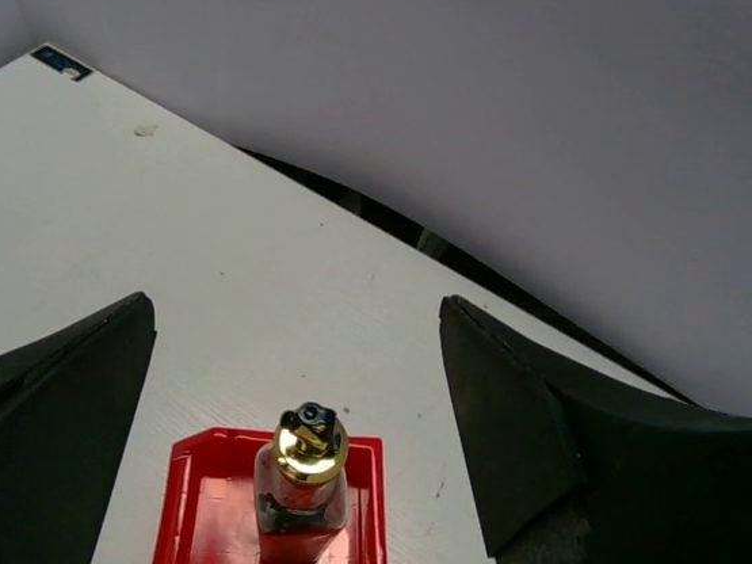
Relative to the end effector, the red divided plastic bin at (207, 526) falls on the left.
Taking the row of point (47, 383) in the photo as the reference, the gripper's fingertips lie above it.
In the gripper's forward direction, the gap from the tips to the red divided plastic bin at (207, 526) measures 0.017 m.
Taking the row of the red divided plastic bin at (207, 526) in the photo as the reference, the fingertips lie above it.
